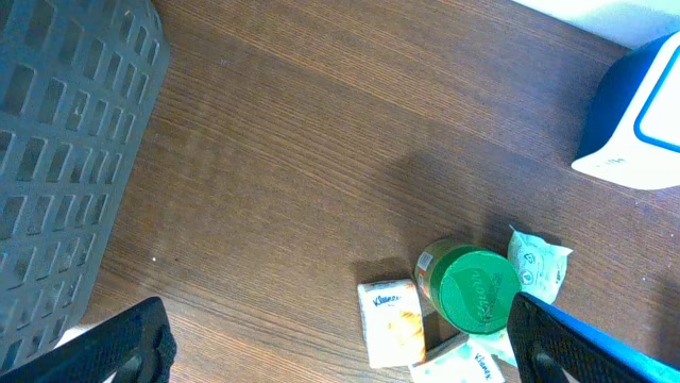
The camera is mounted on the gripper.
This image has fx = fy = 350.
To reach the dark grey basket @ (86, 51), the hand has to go left.
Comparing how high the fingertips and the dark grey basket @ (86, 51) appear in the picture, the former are lower.
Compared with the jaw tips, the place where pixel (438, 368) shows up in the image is lower.
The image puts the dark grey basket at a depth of 0.226 metres.
